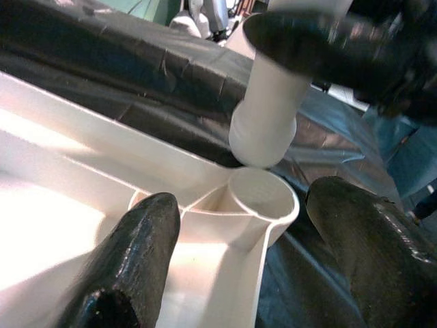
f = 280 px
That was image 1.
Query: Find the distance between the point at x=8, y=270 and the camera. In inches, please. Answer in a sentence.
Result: It's about 5.0 inches away.
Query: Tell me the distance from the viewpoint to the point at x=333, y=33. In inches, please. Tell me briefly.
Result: Maybe 4.4 inches.
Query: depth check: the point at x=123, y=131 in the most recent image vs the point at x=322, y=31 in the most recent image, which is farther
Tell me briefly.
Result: the point at x=123, y=131 in the most recent image
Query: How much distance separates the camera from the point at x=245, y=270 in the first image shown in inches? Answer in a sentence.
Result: The depth is 6.5 inches.
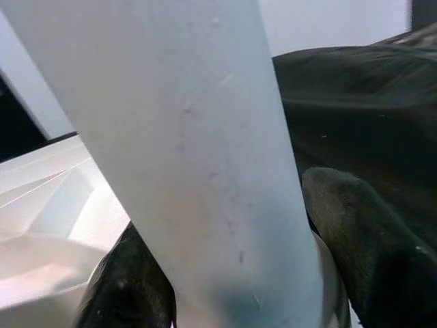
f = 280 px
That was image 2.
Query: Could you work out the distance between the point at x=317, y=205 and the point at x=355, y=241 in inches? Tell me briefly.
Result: About 0.7 inches.
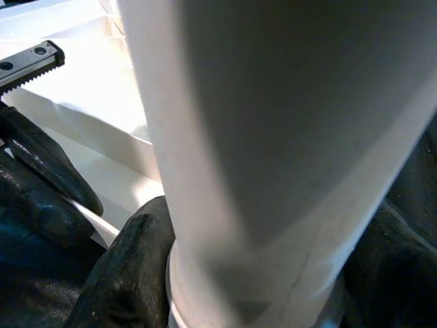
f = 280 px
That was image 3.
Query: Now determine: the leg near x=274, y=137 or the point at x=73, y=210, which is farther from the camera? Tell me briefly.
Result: The point at x=73, y=210, by depth.
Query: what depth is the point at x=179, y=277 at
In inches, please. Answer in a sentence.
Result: It's about 2.5 inches away.
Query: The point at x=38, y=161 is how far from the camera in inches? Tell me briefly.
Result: Depth: 4.6 inches.
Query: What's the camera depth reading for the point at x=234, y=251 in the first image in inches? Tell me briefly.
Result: Maybe 7.0 inches.
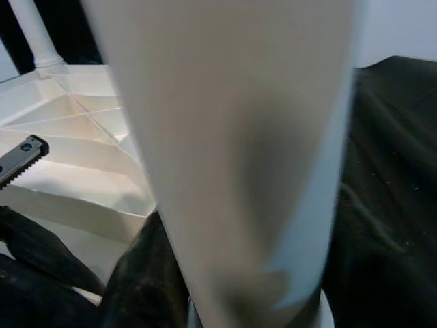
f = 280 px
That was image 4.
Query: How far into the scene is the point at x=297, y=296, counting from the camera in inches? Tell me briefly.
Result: About 2.3 inches from the camera.
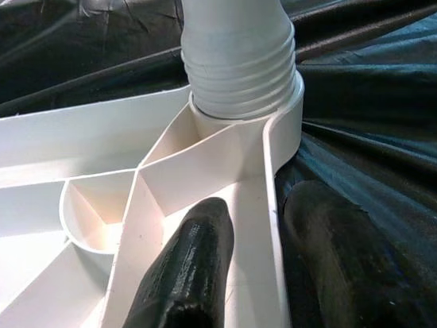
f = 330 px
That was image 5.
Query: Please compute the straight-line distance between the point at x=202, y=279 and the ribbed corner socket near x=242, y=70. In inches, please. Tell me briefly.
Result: Around 3.7 inches, point to point.
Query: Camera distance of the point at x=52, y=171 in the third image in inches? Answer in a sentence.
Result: The point at x=52, y=171 in the third image sits about 4.6 inches away.
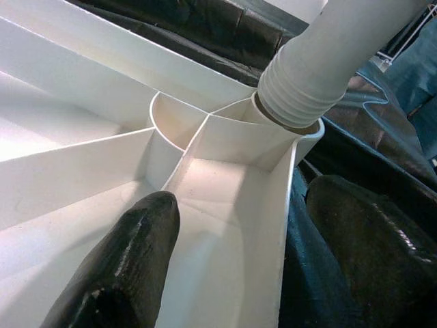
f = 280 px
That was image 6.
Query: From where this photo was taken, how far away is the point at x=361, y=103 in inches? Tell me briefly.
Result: Looks like 12.7 inches.
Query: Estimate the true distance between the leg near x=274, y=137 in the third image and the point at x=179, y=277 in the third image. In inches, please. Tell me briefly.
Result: About 1.5 inches, straight-line.
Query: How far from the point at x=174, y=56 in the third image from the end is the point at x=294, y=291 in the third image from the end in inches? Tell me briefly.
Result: roughly 2.1 inches
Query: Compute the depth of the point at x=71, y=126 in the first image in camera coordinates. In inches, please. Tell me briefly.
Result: Somewhere near 8.6 inches.
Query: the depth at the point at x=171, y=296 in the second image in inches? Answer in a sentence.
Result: It's roughly 2.5 inches from the lens.
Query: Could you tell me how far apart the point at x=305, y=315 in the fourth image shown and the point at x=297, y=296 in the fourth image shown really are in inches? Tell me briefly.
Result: approx 0.3 inches
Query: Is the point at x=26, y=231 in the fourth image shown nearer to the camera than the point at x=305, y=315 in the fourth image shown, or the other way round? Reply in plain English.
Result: Should be the point at x=305, y=315 in the fourth image shown.
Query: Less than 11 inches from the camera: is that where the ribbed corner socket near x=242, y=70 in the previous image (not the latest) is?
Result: Yes.
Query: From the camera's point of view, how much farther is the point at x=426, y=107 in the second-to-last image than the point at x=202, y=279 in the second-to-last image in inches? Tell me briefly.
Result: Around 4.1 inches deeper.
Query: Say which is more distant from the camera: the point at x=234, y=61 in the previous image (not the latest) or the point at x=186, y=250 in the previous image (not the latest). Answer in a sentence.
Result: The point at x=234, y=61 in the previous image (not the latest) is the more distant one.
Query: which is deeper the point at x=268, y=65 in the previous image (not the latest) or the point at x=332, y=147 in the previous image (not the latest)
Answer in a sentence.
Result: The point at x=332, y=147 in the previous image (not the latest) is the farther one.
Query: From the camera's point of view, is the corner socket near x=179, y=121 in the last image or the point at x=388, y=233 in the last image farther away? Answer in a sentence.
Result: The corner socket near x=179, y=121 in the last image, it's more distant.
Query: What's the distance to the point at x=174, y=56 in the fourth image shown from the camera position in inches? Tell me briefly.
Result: 1.9 inches, roughly.
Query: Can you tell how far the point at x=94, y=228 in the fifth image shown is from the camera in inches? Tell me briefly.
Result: 6.5 inches, roughly.
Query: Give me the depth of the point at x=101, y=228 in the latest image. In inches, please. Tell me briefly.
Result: Close to 4.9 inches.
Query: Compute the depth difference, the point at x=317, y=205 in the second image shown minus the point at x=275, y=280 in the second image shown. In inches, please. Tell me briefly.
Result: 0.8 inches farther.
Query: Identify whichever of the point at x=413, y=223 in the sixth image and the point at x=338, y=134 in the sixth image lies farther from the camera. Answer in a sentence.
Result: The point at x=338, y=134 in the sixth image sits farther back.
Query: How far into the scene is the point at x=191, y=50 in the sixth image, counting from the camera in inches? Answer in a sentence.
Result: I'd estimate 11.7 inches.
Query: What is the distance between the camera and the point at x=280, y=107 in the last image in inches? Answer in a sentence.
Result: That's 6.7 inches.
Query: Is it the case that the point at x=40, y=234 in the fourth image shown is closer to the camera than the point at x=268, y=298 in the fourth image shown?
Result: No.
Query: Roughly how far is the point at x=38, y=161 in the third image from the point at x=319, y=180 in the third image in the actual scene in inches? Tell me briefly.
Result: approx 4.5 inches
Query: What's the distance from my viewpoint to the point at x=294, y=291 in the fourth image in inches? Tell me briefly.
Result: Roughly 2.3 inches from the viewpoint.
